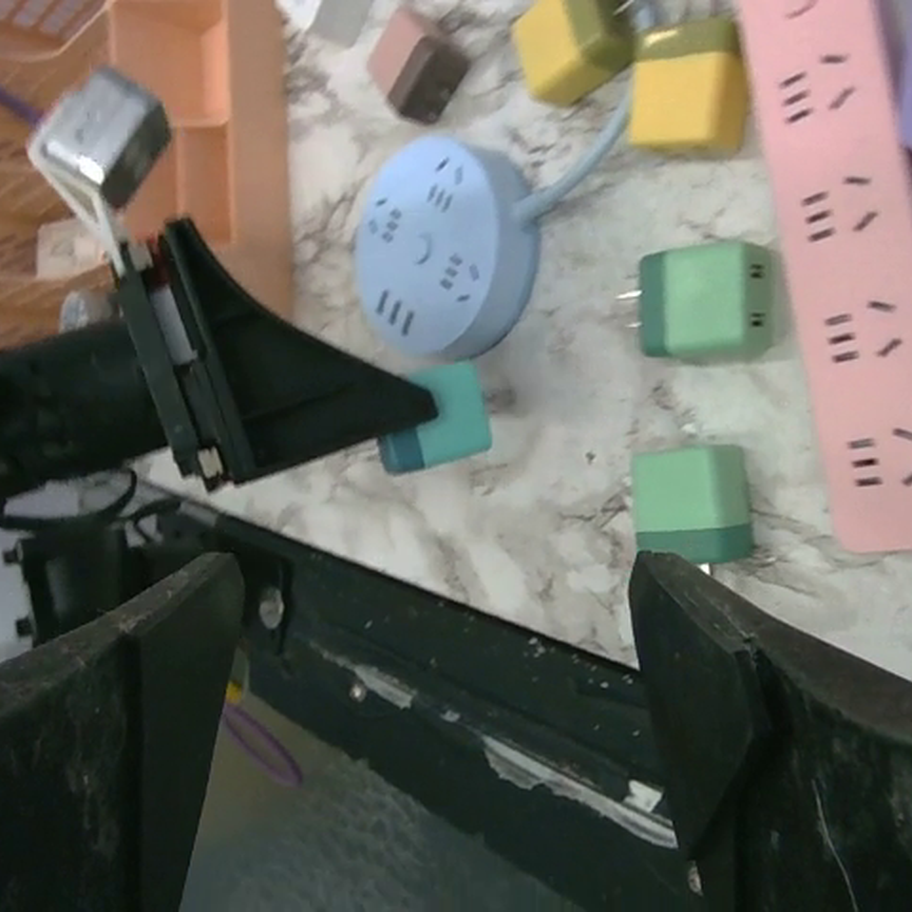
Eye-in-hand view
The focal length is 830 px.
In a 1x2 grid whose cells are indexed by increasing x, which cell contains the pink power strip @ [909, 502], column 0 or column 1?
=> column 1
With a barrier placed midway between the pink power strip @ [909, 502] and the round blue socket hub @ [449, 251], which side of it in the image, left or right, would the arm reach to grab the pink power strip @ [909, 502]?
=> right
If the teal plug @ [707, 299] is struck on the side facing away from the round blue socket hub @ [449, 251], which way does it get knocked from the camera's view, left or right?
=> left
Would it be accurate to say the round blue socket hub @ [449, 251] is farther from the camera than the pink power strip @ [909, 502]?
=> yes
